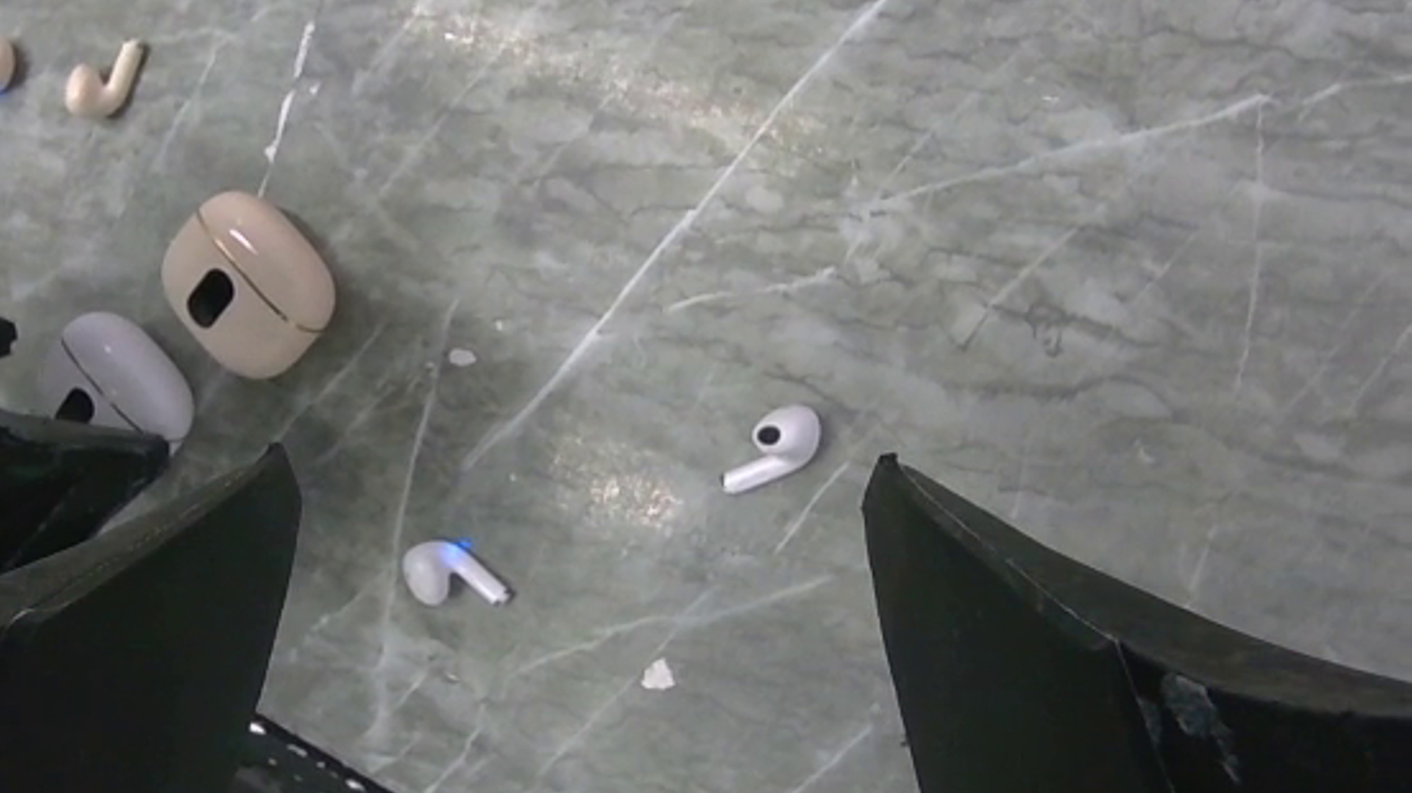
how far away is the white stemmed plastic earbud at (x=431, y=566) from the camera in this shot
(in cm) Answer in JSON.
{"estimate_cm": 29.0}

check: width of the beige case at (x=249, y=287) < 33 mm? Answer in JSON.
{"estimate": false}

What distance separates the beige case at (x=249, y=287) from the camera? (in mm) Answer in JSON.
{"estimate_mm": 292}

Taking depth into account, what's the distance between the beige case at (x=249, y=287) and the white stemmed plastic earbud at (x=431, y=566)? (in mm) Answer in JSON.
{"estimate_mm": 96}

